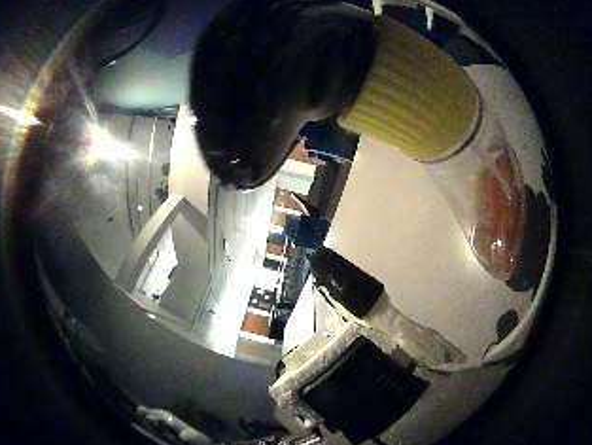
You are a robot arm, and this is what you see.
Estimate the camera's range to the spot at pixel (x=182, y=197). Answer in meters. 3.224 m.
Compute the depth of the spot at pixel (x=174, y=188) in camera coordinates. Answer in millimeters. 3212 mm.
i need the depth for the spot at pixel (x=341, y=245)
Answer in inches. 19.7 in.
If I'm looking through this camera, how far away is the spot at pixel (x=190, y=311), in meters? 3.230 m.
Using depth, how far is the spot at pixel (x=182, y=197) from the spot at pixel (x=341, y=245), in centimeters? 432.8 cm.
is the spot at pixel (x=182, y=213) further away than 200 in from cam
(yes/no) No.
